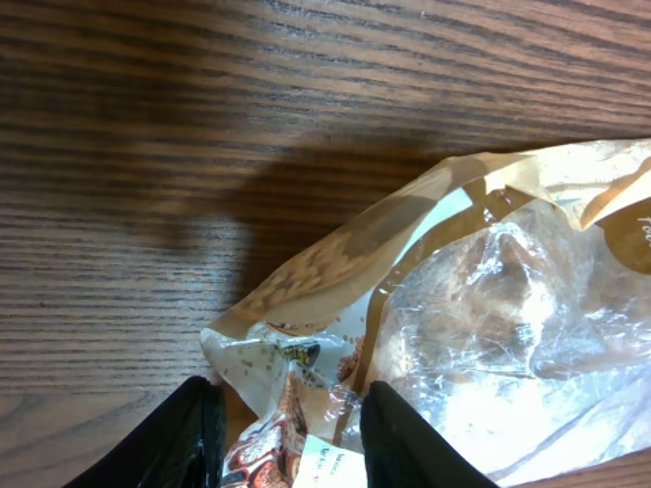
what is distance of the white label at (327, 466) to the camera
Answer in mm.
The depth is 94 millimeters.
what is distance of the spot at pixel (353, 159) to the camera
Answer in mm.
The depth is 109 millimeters.
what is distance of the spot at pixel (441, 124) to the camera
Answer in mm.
The depth is 110 millimeters.
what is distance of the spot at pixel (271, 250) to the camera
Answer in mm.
The depth is 116 millimeters.
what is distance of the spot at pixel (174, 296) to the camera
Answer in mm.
The depth is 115 millimeters.
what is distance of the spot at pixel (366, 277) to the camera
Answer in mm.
The depth is 90 millimeters.
